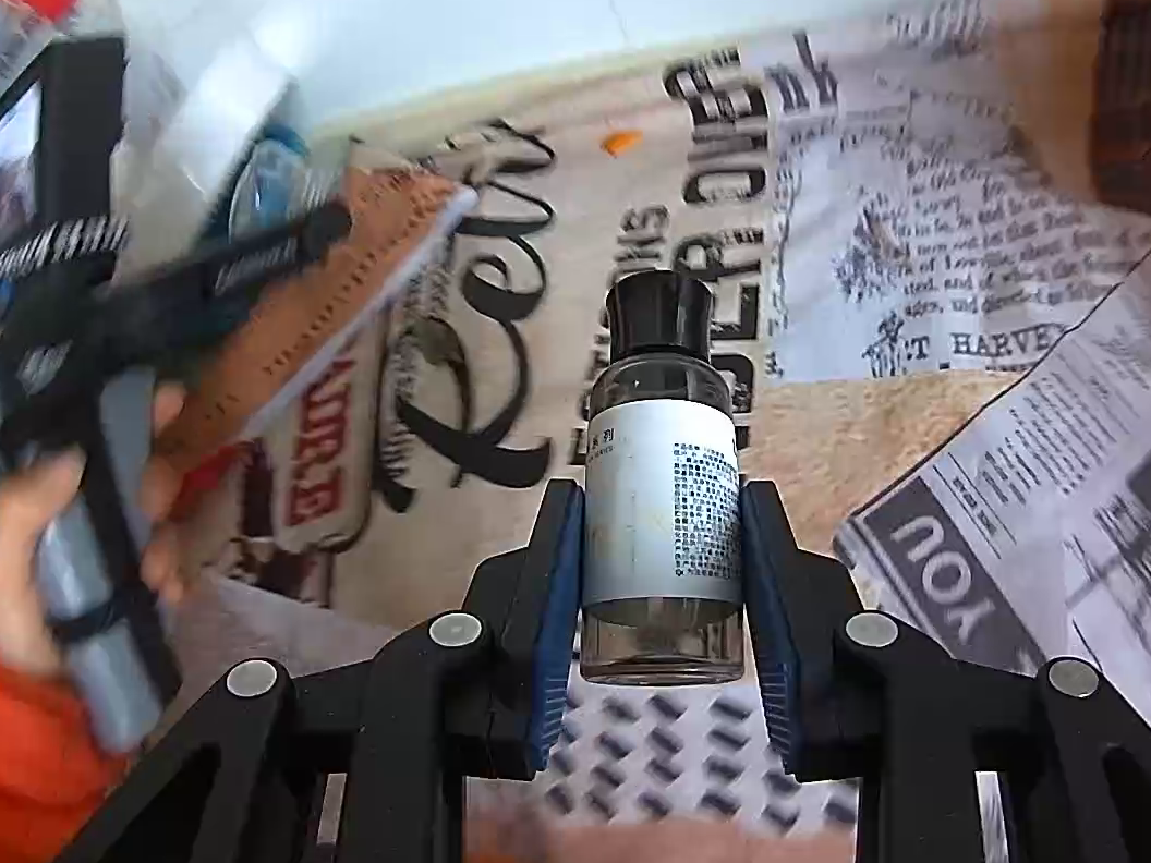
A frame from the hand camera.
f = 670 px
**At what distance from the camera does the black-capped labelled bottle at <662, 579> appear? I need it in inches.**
Depth: 4.0 inches.

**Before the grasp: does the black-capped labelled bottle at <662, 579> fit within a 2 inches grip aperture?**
yes

